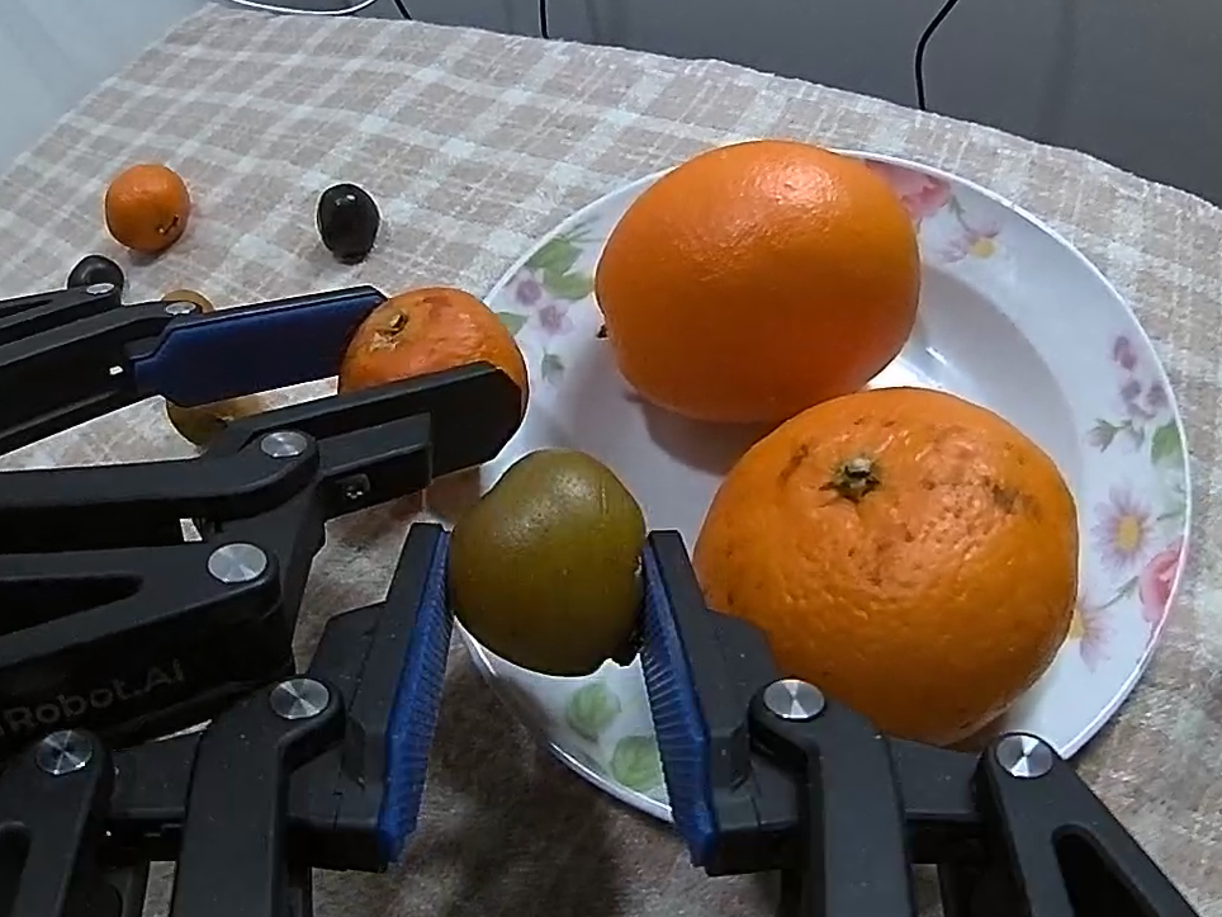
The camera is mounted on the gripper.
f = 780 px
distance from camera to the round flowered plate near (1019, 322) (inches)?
6.9 inches

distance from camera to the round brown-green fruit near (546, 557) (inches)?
4.1 inches

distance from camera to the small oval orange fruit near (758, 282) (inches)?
6.0 inches

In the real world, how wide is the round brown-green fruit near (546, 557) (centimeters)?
2.7 centimeters

